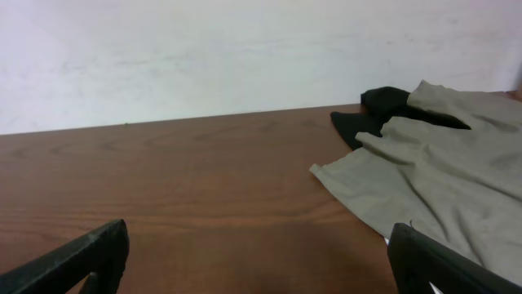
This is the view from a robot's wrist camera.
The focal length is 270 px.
In this wrist-cam shot, is the cloth seen at x=432, y=175 on the left or the right side of the fingers?
A. right
B. left
A. right
Robot, how far forward along the approach axis is the cloth seen at x=432, y=175 from your fingertips?
A. 0.187 metres
B. 0.401 metres
A. 0.187 metres
